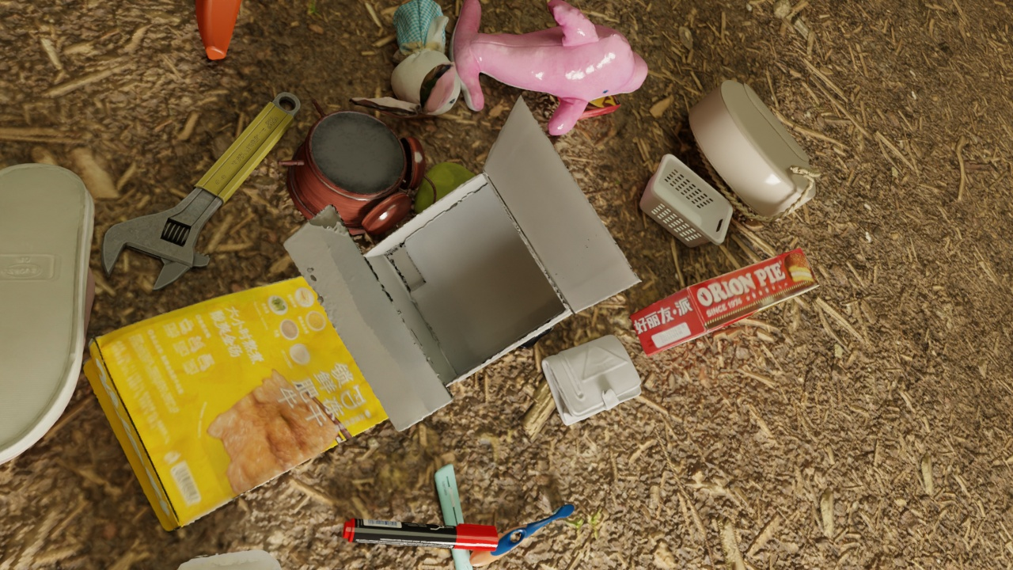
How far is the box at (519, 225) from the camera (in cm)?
64.0
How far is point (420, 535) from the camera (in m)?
0.670
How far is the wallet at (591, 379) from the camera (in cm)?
84.3
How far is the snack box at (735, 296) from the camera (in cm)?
93.5
